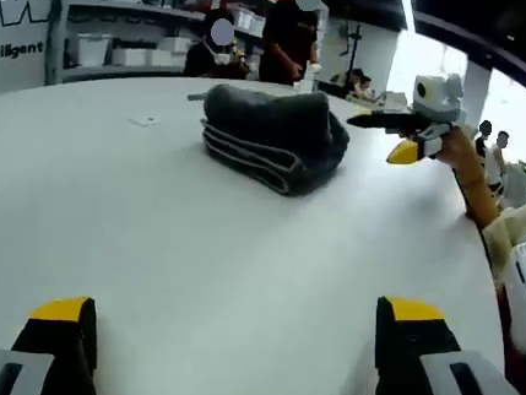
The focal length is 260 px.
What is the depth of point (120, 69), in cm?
187.4
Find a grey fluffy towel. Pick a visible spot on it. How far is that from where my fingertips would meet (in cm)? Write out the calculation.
Where the fingertips would meet: pixel (228, 287), depth ≈ 12.4 cm
Grey fluffy towel: pixel (287, 141), depth ≈ 29.0 cm
Forward = object depth - fingertip depth = 29.0 - 12.4 = 16.6 cm
Right of the fingertips ≈ 6.4 cm
Down from the fingertips ≈ -10.3 cm
Straight-line distance = sqrt(forward^2 + right^2 + down^2) = sqrt(16.6^2 + 6.4^2 + (-10.3)^2) = 20.6 cm
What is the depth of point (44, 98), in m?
0.531
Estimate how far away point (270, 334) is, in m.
0.133
